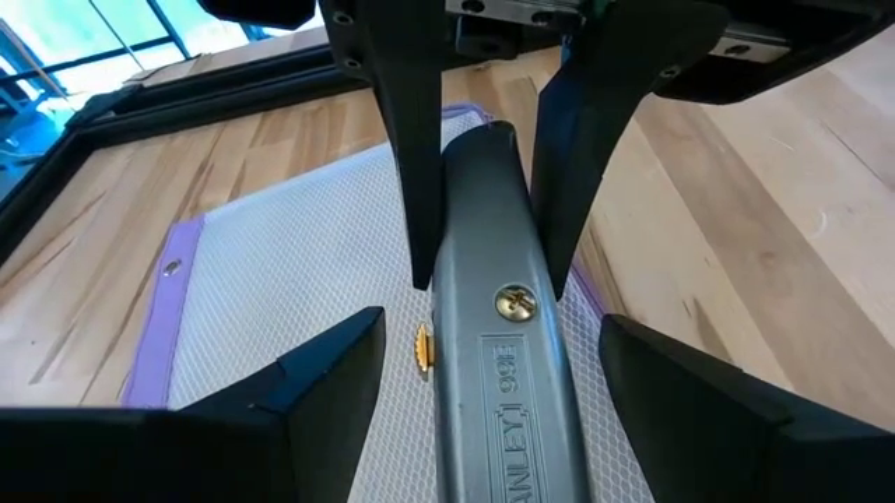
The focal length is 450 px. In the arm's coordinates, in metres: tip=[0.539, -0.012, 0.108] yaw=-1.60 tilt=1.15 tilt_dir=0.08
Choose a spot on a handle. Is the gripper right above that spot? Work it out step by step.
Handle: pixel (490, 350)
Where the gripper would land: (493, 334)
Error right in the picture ~ -0.001 m
Error up in the picture ~ -0.005 m
Picture right, in the arm's axes = (cos(yaw), sin(yaw)) = (cos(-1.60), sin(-1.60)) = (-0.029, -1.000)
Picture up, in the arm's axes = (-sin(yaw), cos(yaw)) = (1.000, -0.029)
Move = error right * picture right + error up * picture up = -0.001 * (-0.029, -1.000) + (-0.005) * (1.000, -0.029) = (-0.005, 0.001) m
Target = tip + move = (0.539, -0.012) + (-0.005, 0.001) = (0.534, -0.011) m
Distance to move = sqrt((-0.005)**2 + 0.001**2) = 0.005 m
Lined up (within 0.02 m)? 0.005 < 0.02, so yes
